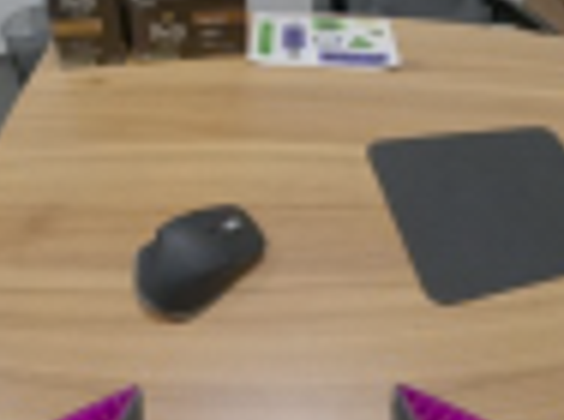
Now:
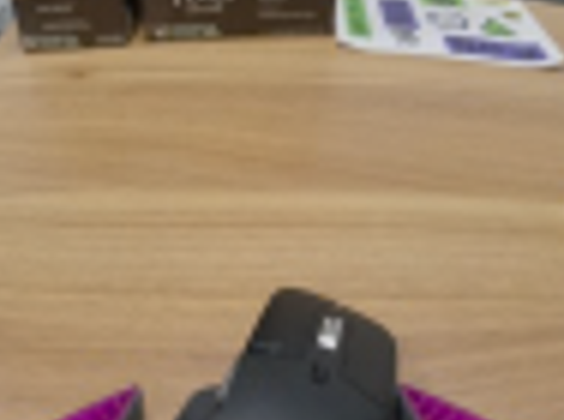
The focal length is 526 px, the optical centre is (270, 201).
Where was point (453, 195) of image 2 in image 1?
[295, 143]
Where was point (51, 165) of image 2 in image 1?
[85, 132]
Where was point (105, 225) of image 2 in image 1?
[115, 159]
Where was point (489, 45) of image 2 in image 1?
[349, 55]
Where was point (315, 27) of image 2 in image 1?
[234, 51]
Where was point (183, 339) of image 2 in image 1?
[151, 205]
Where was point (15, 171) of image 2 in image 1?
[65, 135]
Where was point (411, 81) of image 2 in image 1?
[289, 82]
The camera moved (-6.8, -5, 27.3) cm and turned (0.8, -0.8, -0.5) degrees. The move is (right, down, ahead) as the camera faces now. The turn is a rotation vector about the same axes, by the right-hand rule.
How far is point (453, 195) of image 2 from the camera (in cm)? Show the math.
In image 1: (295, 143)
Lens distortion: too large to triangulate
Depth ≈ 28.4 cm
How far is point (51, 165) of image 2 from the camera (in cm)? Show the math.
In image 1: (85, 132)
Lens distortion: too large to triangulate
Depth ≈ 29.8 cm
